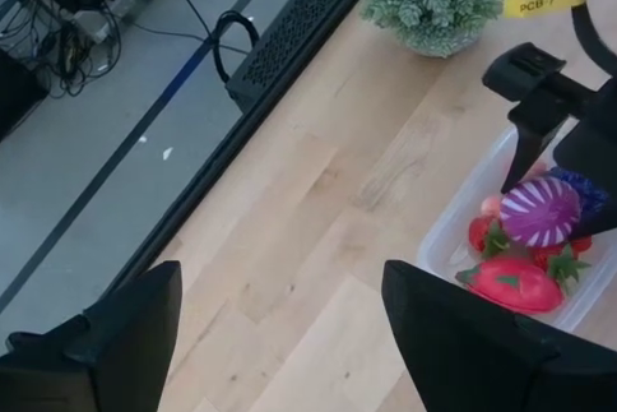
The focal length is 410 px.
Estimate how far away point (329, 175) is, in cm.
47.5
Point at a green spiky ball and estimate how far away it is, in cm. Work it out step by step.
Pixel: (436, 9)
Opposite edges: (363, 17), (496, 17)
Size in the image = 496 - 363 = 133 px
True size ≈ 12.6 cm
Distance = focal length × true size / size in the image = 410 × 12.6 / 133 = 38.8 cm
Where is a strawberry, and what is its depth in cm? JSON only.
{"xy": [487, 236], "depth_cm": 35.9}
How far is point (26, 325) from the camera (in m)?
1.688
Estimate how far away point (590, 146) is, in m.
0.218
